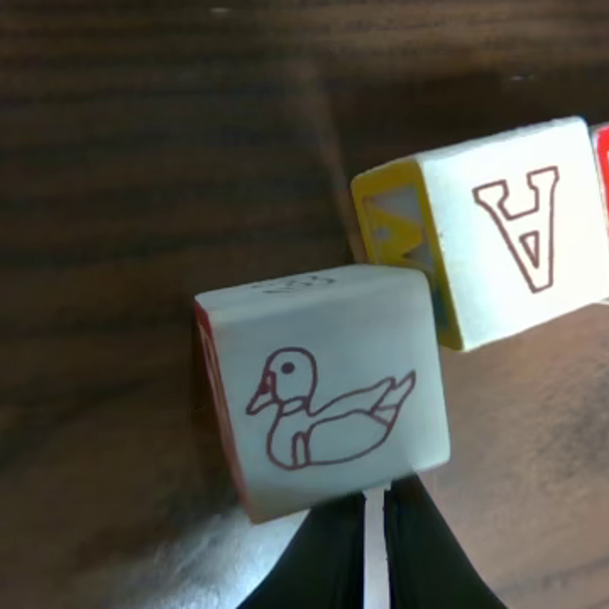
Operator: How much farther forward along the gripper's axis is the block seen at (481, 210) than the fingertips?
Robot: about 0.007 meters
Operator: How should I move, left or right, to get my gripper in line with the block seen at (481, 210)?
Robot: right
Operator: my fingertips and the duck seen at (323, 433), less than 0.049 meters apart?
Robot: yes
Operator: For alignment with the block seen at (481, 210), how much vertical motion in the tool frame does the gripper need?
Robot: 0.049 meters up
